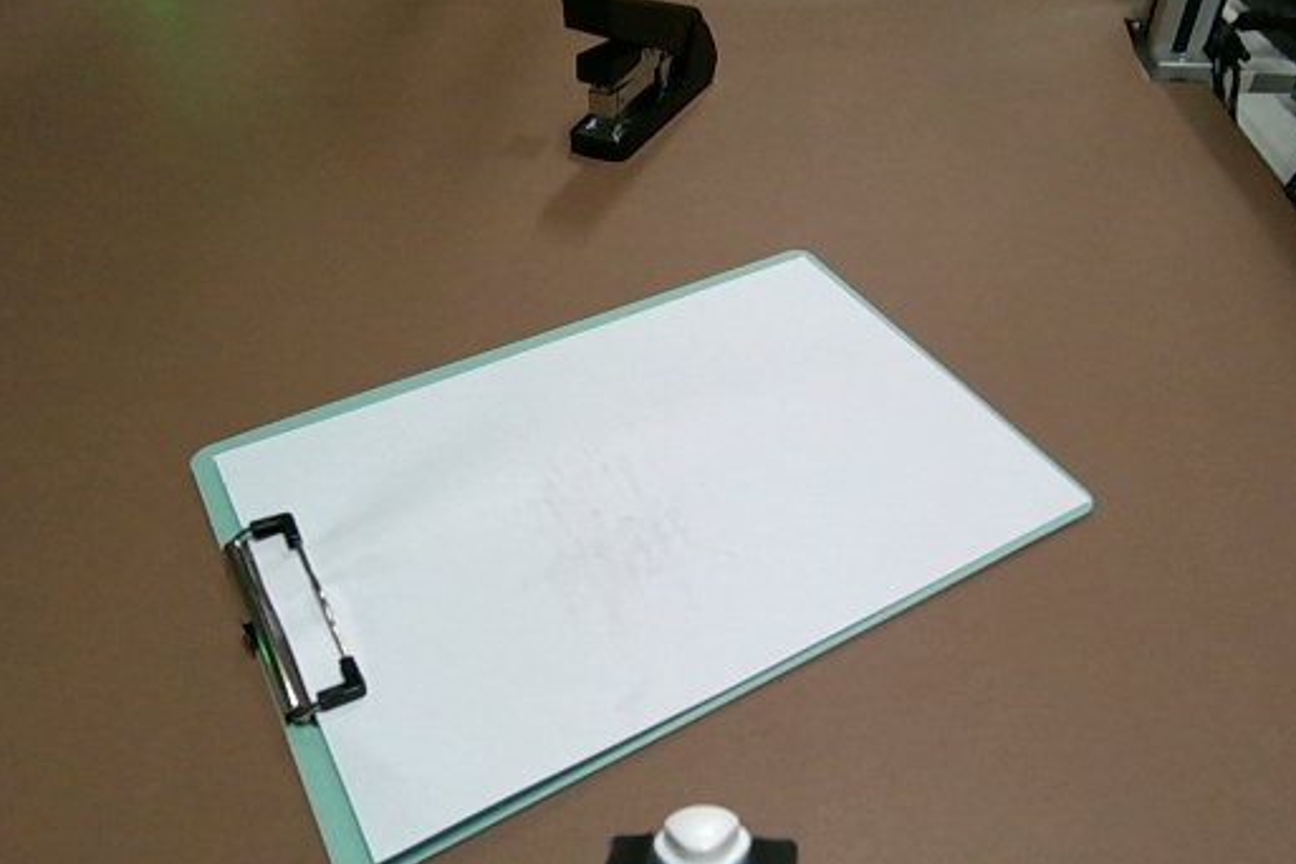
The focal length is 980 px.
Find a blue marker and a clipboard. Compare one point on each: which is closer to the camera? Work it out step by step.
Blue marker: at (701, 847), depth: about 14.9 cm
Clipboard: at (521, 557), depth: about 37.1 cm
Comparison: 14.9 < 37.1
Answer: blue marker
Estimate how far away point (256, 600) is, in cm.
34.8
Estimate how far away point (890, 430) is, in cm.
42.6
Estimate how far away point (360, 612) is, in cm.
35.1
